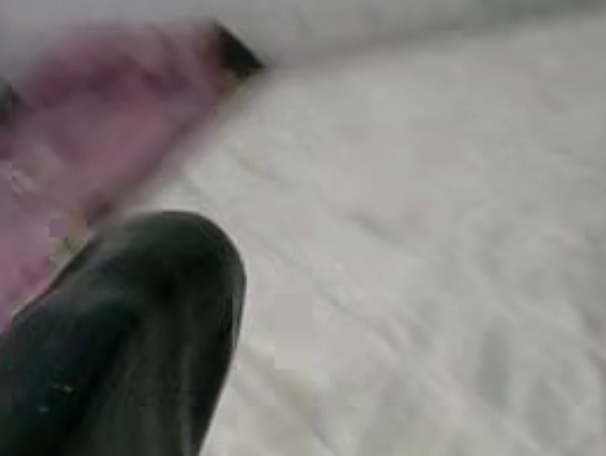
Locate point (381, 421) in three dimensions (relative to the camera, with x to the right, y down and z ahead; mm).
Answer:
(58, 140, 688)

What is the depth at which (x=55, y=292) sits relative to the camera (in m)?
0.086

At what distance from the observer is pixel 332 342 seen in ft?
2.630

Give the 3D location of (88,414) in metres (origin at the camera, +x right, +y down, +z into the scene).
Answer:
(-0.015, 0.013, 0.071)

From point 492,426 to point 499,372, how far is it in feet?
0.187

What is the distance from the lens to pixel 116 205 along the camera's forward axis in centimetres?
124.4

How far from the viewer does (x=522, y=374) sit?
2.202ft

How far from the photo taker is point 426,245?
0.883 m

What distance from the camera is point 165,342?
85mm

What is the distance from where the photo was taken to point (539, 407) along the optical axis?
2.086ft

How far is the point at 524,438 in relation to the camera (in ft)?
2.024

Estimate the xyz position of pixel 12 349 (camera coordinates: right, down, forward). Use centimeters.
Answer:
(-2.1, 0.9, 7.6)

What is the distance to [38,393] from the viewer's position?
0.071 meters

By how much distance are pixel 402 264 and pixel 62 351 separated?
80.1 cm

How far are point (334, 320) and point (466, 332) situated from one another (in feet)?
0.436
